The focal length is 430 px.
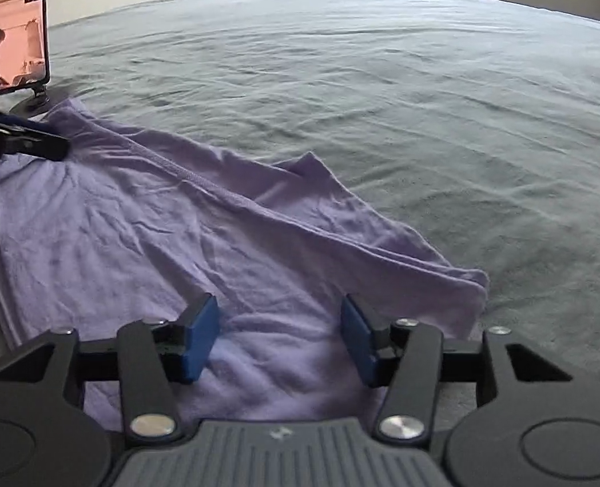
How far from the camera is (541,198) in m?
0.235

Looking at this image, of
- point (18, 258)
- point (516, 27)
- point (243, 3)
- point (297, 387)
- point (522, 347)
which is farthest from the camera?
point (243, 3)

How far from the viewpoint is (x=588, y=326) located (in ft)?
0.503

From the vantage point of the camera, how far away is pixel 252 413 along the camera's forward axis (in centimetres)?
11.9

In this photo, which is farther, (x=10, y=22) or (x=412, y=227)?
(x=10, y=22)

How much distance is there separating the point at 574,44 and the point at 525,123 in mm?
558

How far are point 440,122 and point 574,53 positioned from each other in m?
0.497

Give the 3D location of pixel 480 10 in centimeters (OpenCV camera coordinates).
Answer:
(49.1, -60.1, 93.1)

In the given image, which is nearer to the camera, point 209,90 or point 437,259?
point 437,259

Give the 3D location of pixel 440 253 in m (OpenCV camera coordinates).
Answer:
(0.069, 0.006, 0.202)

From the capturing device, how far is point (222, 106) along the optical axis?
0.369 meters

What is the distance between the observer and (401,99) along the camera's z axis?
37.4 centimetres

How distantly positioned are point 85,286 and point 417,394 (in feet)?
0.520

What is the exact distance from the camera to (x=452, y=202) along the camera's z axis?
23.4cm

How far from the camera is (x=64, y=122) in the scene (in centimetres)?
31.5

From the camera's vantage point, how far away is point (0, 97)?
48.9cm

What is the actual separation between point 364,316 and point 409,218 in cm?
12.5
